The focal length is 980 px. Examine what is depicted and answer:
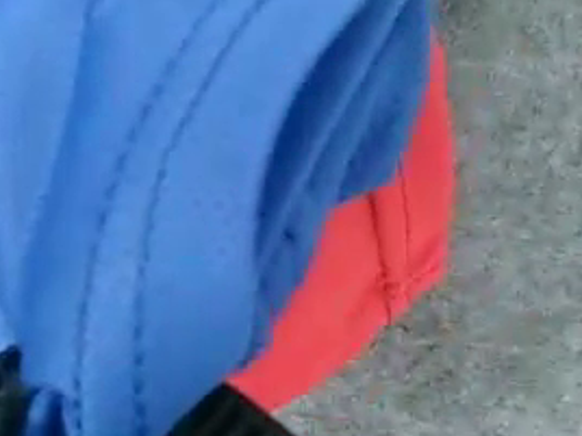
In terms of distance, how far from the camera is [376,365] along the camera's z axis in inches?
9.32

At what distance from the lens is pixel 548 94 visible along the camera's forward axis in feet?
0.74

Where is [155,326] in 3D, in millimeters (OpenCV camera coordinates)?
(-15, 12, 111)

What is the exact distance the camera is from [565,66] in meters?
0.23

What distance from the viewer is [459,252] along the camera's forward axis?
232 mm

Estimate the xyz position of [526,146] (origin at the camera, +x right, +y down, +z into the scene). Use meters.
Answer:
(0.051, -0.016, 0.228)

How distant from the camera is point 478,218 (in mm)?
231

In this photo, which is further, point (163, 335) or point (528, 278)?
point (528, 278)

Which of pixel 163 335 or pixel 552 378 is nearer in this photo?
pixel 163 335

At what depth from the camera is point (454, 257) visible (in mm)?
232

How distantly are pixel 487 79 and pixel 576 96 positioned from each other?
0.02 metres

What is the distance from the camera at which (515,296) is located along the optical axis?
236 millimetres

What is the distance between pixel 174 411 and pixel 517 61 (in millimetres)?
139

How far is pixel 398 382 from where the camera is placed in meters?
0.24
